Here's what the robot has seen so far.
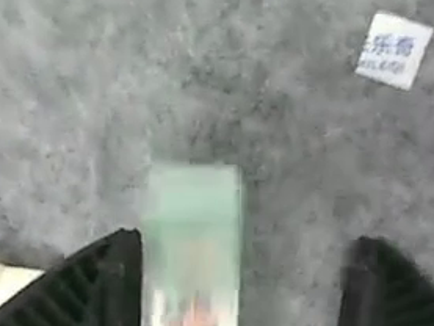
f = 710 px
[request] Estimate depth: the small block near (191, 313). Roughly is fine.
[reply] 5 inches
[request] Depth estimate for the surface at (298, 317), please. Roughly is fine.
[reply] 6 inches
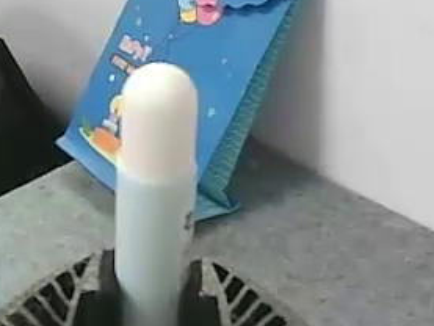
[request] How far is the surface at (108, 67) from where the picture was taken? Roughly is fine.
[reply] 29 inches
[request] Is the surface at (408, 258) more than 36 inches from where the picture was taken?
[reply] no
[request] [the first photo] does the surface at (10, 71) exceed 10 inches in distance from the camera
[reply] no
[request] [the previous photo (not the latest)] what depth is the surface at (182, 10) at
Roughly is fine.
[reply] 6 inches
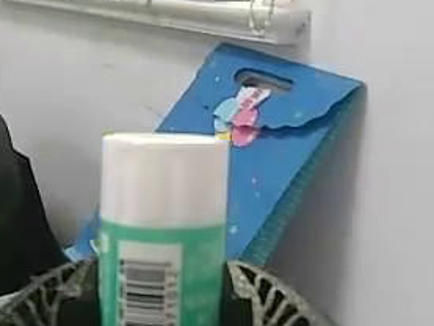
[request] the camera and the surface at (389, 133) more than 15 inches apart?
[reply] yes
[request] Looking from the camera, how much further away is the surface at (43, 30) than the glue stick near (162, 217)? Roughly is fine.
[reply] 36 inches
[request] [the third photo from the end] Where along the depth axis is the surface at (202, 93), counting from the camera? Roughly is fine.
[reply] 6 inches
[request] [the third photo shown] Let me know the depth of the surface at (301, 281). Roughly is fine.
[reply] 26 inches
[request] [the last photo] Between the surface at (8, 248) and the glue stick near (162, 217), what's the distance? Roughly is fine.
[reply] 30 inches
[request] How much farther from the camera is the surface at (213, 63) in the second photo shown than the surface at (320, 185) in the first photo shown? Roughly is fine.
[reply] 18 inches
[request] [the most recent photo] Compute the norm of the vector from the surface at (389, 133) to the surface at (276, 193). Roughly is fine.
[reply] 4 inches
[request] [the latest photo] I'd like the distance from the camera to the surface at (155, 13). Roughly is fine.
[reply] 31 inches
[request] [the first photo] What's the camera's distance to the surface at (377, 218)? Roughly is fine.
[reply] 6 inches
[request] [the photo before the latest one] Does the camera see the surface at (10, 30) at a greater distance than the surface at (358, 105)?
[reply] yes
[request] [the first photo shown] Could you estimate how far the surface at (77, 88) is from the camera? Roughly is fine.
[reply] 6 inches
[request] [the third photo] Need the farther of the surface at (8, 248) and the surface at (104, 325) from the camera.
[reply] the surface at (8, 248)
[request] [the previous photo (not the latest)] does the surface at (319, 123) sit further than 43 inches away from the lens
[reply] no
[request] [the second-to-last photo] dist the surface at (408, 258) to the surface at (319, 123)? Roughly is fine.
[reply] 7 inches
